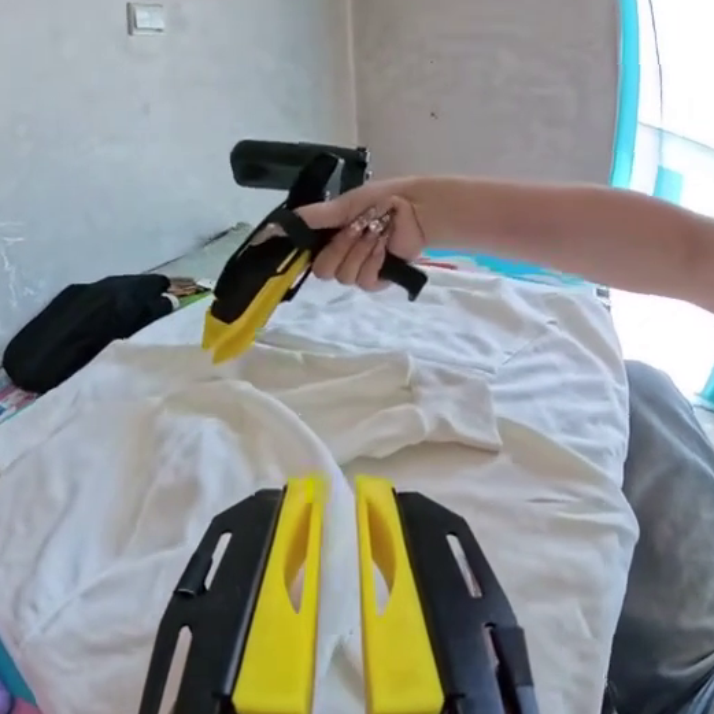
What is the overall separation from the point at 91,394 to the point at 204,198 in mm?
861

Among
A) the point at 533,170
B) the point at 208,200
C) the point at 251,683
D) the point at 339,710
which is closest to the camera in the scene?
the point at 251,683

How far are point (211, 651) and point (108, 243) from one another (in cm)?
104.2

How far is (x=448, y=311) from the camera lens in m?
0.525

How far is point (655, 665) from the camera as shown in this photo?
259 mm

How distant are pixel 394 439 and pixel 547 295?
0.398m

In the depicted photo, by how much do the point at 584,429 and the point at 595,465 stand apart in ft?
0.171

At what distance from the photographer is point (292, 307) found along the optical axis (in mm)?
581

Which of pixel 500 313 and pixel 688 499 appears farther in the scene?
pixel 500 313

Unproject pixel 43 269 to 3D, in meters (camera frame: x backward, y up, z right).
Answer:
(-0.700, 0.246, -0.682)

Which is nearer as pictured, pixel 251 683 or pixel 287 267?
pixel 251 683

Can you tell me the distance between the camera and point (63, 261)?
74.4 cm

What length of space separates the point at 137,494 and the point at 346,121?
183.4 cm

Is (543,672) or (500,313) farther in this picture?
(500,313)

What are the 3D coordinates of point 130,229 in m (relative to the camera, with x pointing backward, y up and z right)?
(-0.894, 0.360, -0.564)

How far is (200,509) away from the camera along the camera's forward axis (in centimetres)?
21.9

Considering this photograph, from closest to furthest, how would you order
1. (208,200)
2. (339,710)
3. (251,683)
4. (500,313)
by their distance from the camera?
(251,683)
(339,710)
(500,313)
(208,200)

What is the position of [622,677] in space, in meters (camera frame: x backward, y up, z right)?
(-0.284, -0.351, 0.334)

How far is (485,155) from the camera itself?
154.9 centimetres

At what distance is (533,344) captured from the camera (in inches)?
17.18

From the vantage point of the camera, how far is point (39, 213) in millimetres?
664

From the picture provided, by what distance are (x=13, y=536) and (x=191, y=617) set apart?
279 millimetres

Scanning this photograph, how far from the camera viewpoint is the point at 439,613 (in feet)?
0.211
